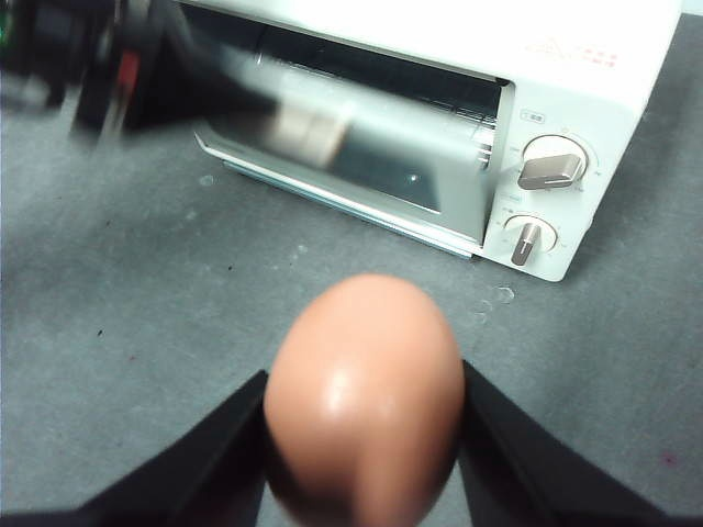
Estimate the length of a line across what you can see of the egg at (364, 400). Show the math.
Physical span ~ 3.9 cm
Opposite edges: (264, 400), (462, 400)
Span in the image = 462 - 264 = 198 px
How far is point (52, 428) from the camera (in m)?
0.389
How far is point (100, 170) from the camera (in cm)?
53.8
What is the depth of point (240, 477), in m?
0.091
